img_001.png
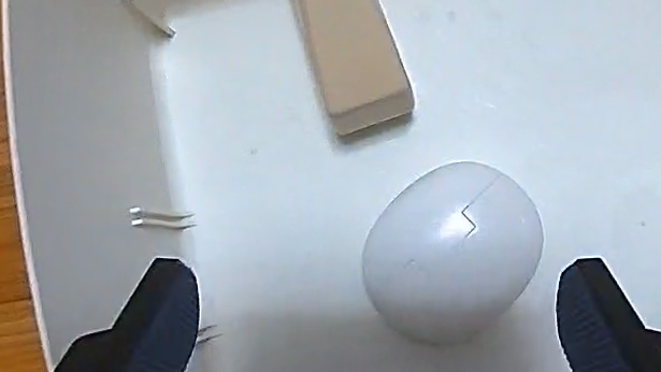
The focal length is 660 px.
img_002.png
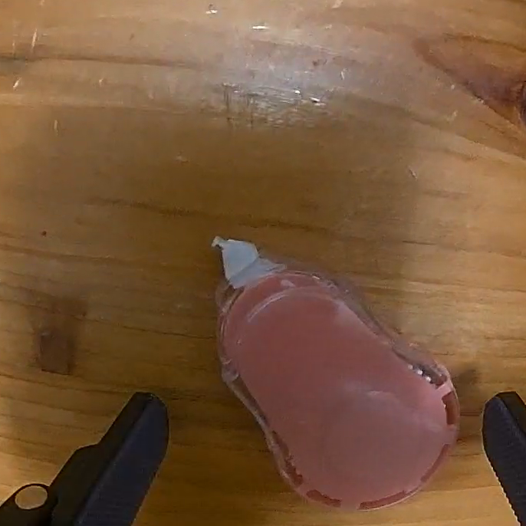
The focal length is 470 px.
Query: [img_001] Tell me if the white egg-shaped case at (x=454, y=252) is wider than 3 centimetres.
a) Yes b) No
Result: a
